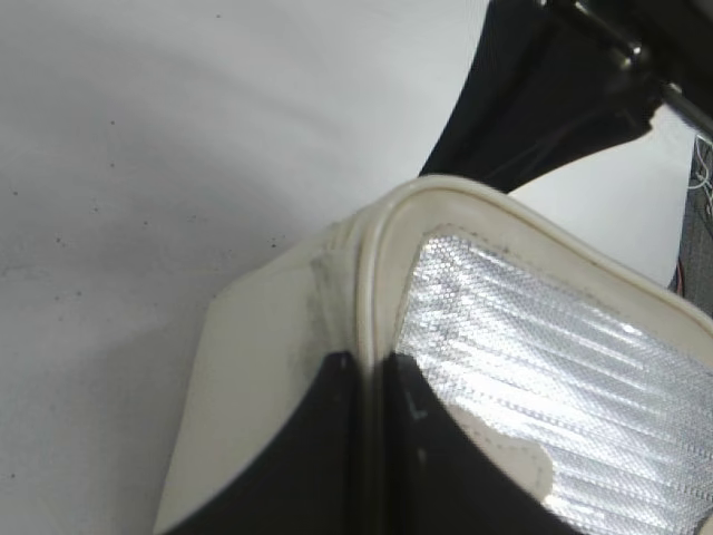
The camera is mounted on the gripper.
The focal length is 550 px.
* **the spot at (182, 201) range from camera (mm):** 261
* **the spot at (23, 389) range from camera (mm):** 227
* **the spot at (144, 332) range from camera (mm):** 246
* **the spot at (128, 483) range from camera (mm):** 236
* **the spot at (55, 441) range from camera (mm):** 228
